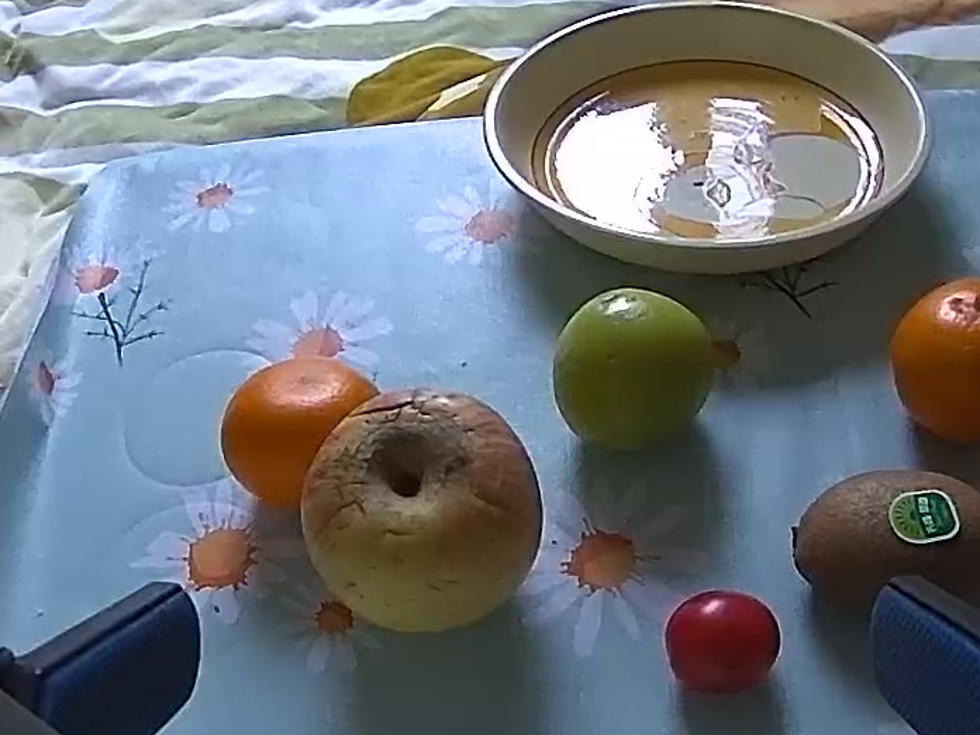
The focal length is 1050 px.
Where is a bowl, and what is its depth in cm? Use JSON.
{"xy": [694, 161], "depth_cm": 47.0}
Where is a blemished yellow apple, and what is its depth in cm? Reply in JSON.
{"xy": [421, 504], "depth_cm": 28.8}
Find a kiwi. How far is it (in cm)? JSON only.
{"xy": [851, 548], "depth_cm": 29.6}
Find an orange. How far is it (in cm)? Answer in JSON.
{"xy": [976, 351], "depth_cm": 32.6}
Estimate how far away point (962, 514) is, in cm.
29.3
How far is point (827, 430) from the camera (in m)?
0.365
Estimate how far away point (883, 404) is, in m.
0.369
